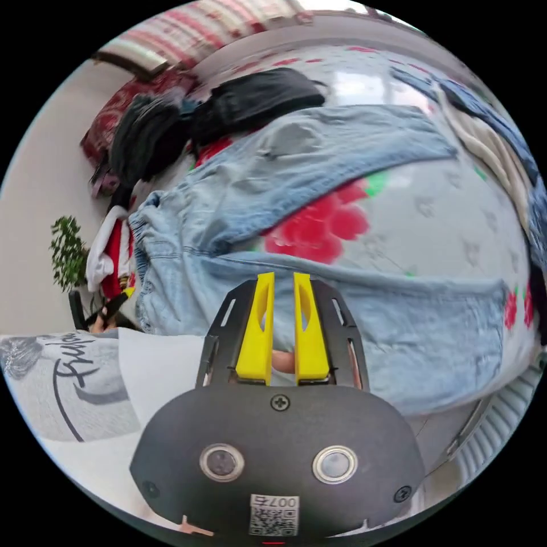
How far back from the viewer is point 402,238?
0.22 metres

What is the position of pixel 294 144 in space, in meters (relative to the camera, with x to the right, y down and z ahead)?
(0.059, -0.341, 0.320)

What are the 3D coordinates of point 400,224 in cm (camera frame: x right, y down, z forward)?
(22.7, -9.7, 21.8)

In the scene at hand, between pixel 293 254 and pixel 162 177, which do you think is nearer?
pixel 293 254

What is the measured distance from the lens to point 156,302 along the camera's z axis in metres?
0.41

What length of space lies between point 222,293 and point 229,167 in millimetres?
379

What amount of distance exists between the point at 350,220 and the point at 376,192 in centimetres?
8.4

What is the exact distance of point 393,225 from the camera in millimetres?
224

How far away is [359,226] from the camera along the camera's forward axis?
0.818 feet

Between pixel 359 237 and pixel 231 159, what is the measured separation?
0.44 m

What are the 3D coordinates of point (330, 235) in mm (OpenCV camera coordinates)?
(107, -78, 271)

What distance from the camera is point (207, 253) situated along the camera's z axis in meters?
0.36

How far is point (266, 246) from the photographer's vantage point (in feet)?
1.05

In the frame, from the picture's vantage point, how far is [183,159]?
0.56 metres

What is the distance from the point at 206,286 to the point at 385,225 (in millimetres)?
377

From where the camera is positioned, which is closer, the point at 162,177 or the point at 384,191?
the point at 384,191

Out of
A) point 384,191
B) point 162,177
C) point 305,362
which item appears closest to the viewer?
point 305,362

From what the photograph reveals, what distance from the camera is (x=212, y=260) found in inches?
13.56

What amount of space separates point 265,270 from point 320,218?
5.62 inches

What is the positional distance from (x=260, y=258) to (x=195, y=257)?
17.7cm

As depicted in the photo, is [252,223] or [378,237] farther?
[252,223]

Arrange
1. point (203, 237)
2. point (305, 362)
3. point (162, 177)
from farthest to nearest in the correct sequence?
point (162, 177), point (203, 237), point (305, 362)

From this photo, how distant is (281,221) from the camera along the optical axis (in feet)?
1.03
